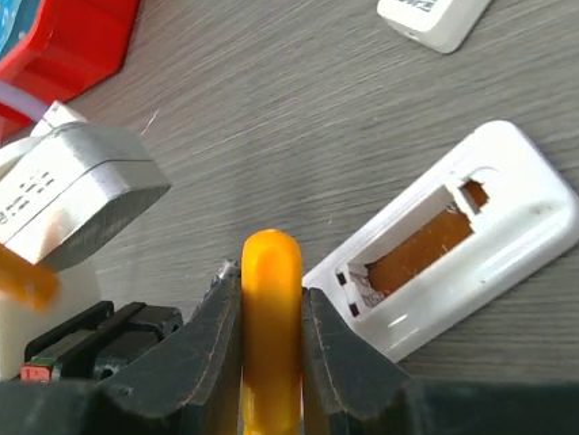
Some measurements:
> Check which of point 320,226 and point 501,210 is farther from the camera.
point 320,226
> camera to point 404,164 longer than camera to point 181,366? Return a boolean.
true
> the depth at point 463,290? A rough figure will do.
6 inches
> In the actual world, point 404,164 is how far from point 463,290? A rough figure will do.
3 inches
